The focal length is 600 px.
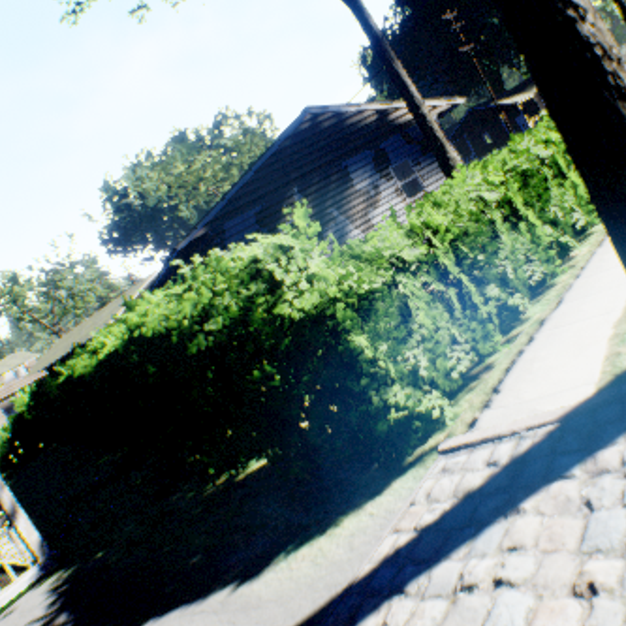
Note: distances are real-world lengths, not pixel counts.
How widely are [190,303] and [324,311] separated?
1.45 meters

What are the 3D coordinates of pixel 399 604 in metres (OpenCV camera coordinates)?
(0.65, 2.05, 4.43)

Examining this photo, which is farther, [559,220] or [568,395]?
[559,220]

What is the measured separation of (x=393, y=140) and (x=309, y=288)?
1753 cm

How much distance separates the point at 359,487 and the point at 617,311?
140 inches

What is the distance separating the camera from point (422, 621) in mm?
4101

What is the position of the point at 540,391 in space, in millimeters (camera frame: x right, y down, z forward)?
(2338, 788, 5940)

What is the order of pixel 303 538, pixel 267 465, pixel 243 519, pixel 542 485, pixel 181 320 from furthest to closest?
1. pixel 267 465
2. pixel 243 519
3. pixel 181 320
4. pixel 303 538
5. pixel 542 485

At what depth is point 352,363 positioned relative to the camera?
6.90 meters

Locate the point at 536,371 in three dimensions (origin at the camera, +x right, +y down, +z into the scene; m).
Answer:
(2.50, 0.63, 6.45)

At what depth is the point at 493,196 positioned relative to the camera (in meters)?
8.66

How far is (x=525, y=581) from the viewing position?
148 inches

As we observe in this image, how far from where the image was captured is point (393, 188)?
2242 cm

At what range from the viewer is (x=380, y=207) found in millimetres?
22205

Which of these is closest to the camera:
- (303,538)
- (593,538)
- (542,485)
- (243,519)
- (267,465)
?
(593,538)

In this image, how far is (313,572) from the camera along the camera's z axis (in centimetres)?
567

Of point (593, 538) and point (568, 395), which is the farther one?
point (568, 395)

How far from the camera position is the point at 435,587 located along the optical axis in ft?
14.2

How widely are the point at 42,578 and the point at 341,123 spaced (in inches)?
658

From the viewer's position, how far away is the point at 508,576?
392 cm

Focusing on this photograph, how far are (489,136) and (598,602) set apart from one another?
74500 mm

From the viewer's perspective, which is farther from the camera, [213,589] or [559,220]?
[559,220]

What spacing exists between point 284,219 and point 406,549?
1700 cm
